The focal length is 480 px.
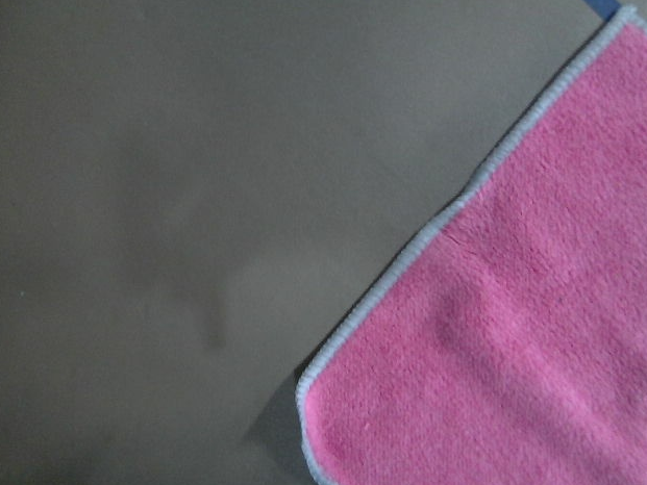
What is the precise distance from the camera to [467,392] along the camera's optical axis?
21.0cm

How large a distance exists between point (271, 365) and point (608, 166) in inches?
6.72

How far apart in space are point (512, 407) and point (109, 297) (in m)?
0.179

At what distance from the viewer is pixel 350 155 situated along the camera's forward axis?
0.679ft

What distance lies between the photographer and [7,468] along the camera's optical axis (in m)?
0.207

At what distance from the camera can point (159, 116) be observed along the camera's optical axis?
0.204m

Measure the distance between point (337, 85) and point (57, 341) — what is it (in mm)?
161

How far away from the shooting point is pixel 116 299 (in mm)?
206

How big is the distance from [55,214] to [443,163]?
0.543ft

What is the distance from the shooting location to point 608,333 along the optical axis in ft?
0.691

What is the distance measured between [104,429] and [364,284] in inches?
5.02

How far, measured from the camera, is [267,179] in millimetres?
206

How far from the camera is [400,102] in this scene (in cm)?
20.7

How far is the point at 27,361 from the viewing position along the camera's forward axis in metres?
0.206

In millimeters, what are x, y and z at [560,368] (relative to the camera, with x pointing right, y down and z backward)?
(103, 55, -210)

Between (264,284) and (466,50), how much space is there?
0.434 feet

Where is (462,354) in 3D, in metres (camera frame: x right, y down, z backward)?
(0.060, 0.048, -0.209)

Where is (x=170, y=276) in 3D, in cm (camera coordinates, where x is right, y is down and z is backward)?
(-6.5, 1.4, -20.7)
